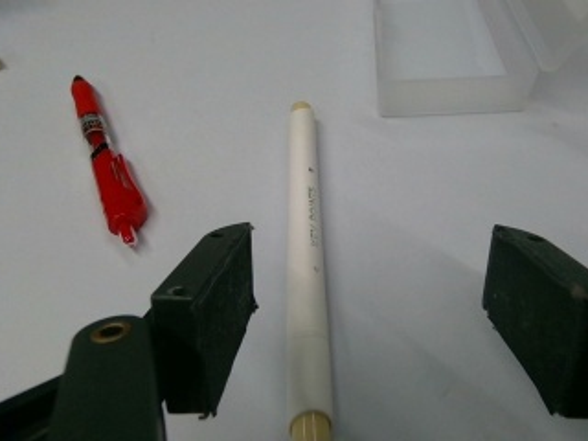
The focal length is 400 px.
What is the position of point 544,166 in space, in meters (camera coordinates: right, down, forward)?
(0.105, -0.023, 0.158)

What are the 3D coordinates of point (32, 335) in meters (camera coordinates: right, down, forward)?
(-0.092, 0.041, 0.150)

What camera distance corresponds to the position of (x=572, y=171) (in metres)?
0.153

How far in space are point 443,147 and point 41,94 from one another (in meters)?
0.241

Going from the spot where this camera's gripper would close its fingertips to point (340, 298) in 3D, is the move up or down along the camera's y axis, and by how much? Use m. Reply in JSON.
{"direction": "down", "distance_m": 0.021}

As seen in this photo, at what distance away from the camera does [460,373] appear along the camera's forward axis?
114 mm

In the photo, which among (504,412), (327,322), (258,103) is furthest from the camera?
(258,103)

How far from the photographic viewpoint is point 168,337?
6.9cm

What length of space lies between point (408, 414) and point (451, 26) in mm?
225

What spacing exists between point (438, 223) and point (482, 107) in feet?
0.244

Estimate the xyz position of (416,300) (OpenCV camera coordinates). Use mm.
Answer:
(41, 27, 132)

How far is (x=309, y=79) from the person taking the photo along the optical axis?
223mm

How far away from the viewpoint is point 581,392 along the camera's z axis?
6.5 cm

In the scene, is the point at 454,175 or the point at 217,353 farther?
the point at 454,175

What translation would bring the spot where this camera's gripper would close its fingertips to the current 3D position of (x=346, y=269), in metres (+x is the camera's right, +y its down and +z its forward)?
(0.000, 0.011, 0.033)

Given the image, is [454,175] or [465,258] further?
[454,175]

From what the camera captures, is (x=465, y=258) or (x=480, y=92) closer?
(x=465, y=258)

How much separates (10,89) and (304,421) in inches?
11.00

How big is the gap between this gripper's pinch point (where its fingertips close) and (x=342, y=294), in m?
0.033

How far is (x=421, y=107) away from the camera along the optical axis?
0.189 meters

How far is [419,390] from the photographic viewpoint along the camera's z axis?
0.114m

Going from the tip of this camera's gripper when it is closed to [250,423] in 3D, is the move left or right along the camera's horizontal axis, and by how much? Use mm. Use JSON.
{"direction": "left", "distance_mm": 31}

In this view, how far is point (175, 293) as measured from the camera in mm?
69

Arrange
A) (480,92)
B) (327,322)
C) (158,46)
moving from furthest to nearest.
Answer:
(158,46)
(480,92)
(327,322)

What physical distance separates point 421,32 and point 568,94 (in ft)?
0.312

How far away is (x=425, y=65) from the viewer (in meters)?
0.215

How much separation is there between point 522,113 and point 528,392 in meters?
0.131
